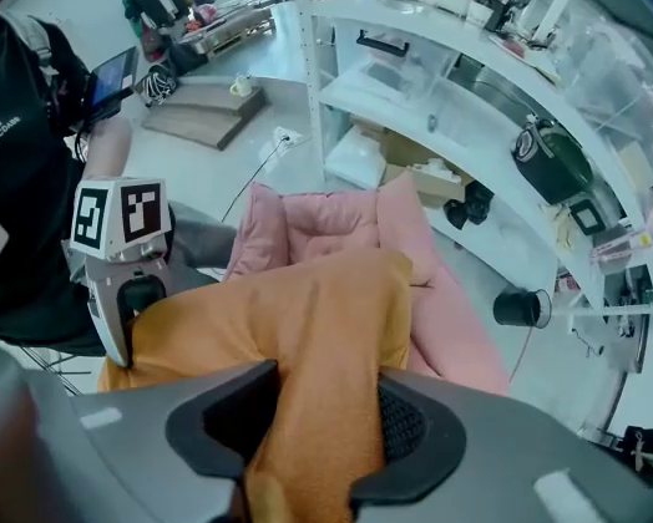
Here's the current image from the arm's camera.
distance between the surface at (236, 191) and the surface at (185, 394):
1.52 metres
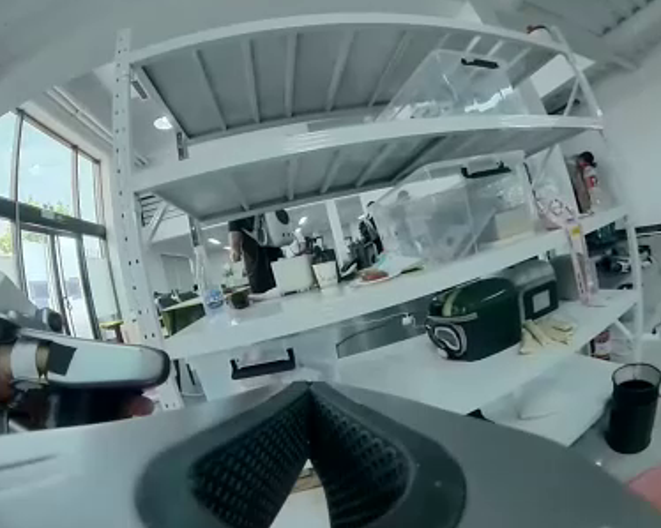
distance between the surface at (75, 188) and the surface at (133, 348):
5.99 metres
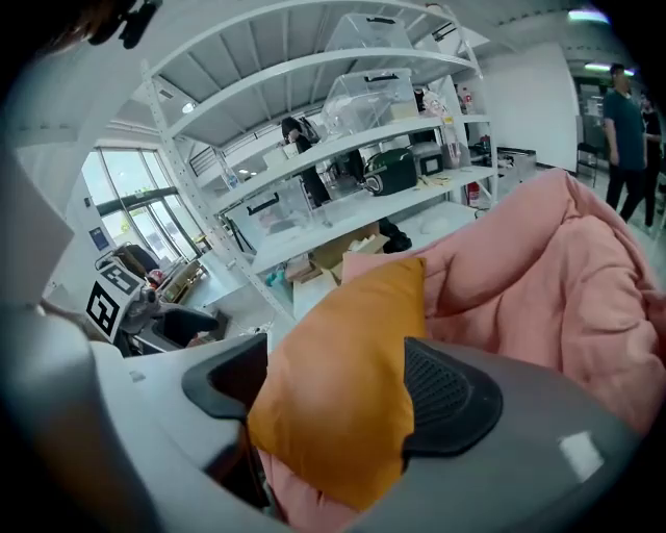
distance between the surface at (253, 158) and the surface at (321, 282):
5.34 metres
